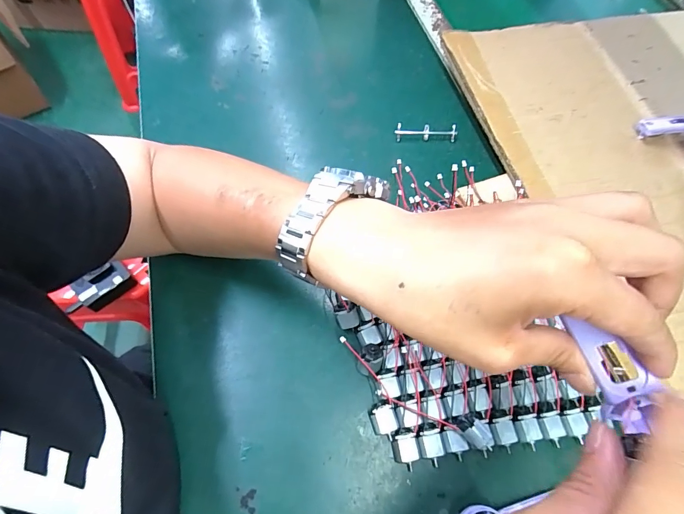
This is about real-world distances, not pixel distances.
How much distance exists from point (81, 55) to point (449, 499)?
2083 mm

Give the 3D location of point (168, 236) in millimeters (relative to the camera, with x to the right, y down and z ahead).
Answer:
(-145, -17, 315)

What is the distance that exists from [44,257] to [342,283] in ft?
0.637

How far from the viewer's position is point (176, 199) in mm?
284

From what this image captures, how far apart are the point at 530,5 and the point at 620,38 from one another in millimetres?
509

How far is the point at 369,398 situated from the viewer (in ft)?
1.034

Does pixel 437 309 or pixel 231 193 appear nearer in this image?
pixel 437 309

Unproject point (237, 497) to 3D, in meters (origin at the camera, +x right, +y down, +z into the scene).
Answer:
(-0.079, 0.183, 0.287)

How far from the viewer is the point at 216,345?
0.339 metres

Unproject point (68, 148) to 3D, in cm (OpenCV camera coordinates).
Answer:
(-17.9, -7.1, 24.7)

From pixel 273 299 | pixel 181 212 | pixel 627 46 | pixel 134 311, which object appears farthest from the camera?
pixel 134 311

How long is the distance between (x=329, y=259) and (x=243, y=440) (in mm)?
201

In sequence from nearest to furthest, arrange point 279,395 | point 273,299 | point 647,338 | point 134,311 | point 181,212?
point 647,338
point 181,212
point 279,395
point 273,299
point 134,311

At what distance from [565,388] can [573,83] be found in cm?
37.1

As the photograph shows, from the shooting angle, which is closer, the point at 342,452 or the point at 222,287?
the point at 342,452

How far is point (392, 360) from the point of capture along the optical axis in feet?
1.050

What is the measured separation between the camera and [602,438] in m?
0.168

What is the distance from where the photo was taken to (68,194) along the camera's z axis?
0.236 metres

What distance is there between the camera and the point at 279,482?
0.293m

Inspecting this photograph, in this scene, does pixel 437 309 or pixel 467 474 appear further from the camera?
pixel 467 474

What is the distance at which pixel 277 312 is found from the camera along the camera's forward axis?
0.352m

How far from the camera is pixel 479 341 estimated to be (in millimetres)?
167

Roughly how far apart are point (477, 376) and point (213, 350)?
0.229 m
